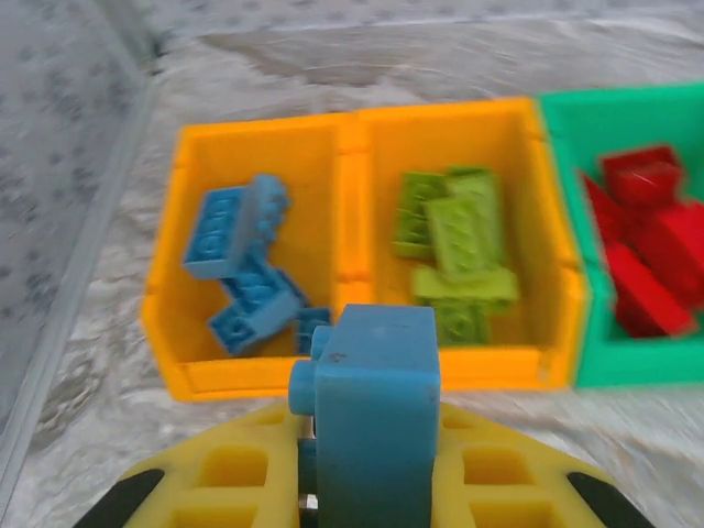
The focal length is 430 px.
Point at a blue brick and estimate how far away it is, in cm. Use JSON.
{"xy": [376, 385], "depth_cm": 6.2}
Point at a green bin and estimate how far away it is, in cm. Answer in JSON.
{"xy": [562, 110], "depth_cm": 27.7}
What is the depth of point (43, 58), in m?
0.381
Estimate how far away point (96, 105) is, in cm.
44.7
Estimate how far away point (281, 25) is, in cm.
46.9
